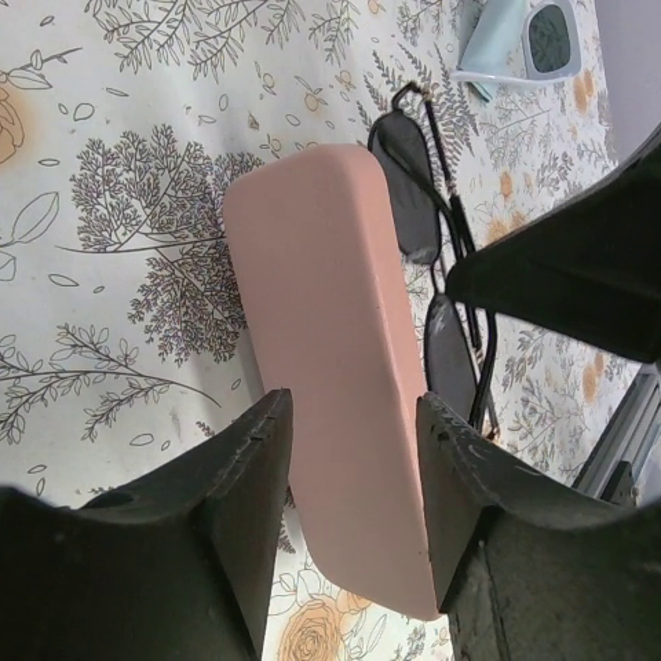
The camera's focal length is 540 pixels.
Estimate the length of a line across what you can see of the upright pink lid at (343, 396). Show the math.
Real size ≈ 16.3 cm
Opposite edges: (295, 154), (385, 606)
Apparent size = √((385 - 295)² + (606 - 154)²) = 461 px
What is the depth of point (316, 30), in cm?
26.3
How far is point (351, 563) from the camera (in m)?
0.201
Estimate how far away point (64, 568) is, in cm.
4.3
